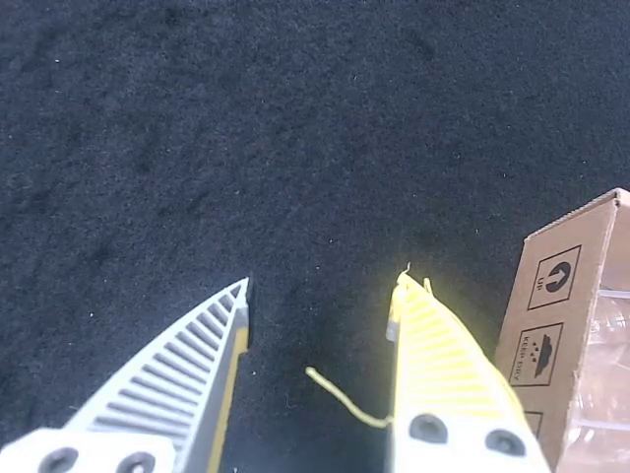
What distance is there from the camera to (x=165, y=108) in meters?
0.19

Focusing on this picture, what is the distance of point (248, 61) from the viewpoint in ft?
0.68

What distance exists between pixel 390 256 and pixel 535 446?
0.372ft

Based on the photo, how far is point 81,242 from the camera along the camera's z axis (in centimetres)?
16.8

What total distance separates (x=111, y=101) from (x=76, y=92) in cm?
1.5

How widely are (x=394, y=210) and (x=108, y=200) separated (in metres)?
0.12

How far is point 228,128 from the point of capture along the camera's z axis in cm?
19.3

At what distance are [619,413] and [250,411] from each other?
0.14m

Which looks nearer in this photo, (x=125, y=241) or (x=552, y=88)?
(x=125, y=241)

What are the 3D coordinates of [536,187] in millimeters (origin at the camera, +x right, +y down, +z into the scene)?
(108, -20, 208)

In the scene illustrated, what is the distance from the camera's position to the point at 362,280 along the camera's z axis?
7.07 inches

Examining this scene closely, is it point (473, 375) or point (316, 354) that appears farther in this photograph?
point (316, 354)

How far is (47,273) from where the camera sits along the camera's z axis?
0.16 metres

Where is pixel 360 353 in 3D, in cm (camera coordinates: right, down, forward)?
(2.2, 4.7, 17.0)

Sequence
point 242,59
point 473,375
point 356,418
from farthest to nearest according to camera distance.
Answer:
1. point 242,59
2. point 356,418
3. point 473,375

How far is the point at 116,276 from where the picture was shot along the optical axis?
0.543ft

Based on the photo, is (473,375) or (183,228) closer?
(473,375)

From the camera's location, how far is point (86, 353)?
0.510 ft

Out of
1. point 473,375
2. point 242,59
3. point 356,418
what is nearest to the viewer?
point 473,375

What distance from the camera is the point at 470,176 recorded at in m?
0.20

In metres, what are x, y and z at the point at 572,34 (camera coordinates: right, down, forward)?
(0.149, -0.108, 0.247)

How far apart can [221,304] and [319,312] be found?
60 mm

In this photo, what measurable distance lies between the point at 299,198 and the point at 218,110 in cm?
5.3
